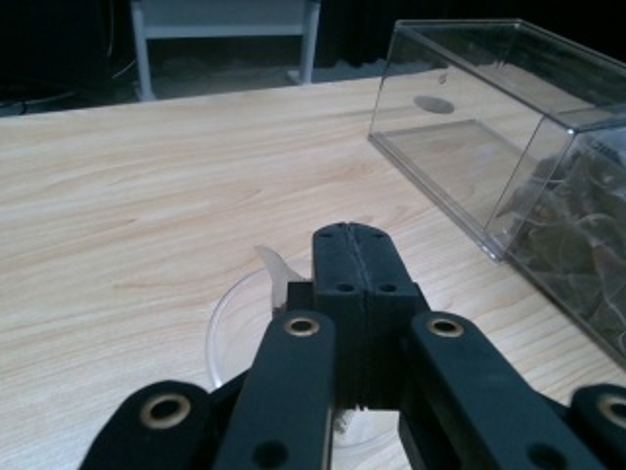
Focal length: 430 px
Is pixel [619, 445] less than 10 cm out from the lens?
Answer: yes
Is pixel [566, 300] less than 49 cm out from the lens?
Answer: yes
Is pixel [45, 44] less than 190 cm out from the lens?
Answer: yes
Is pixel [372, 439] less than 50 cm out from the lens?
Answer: yes
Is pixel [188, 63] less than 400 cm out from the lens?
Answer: yes
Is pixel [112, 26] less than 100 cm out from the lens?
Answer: no
